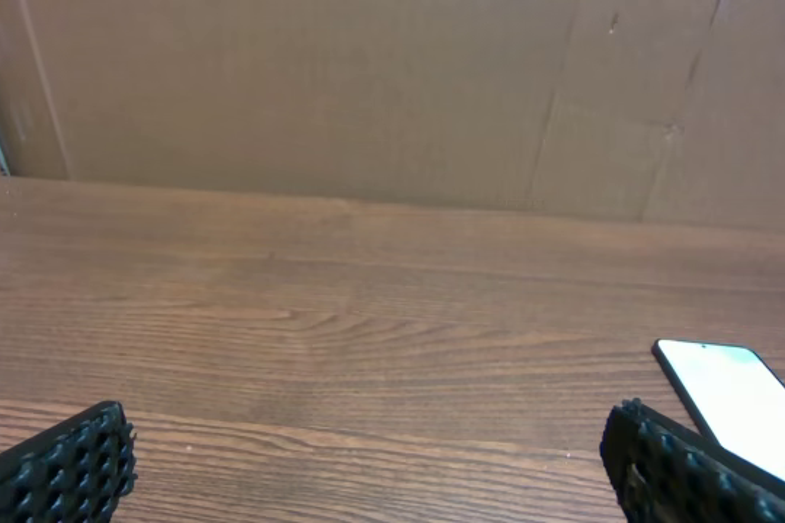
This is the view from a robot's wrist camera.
What distance lies between the phone and the tips of the gripper? Answer: Roughly 34.9 centimetres.
